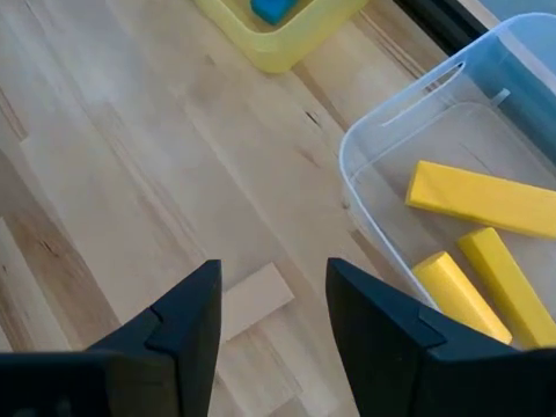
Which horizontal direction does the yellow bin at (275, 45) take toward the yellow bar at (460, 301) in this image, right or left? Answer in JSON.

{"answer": "right"}

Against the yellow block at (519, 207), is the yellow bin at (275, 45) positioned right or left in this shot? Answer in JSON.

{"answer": "left"}

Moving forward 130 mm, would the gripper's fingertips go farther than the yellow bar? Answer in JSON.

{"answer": true}

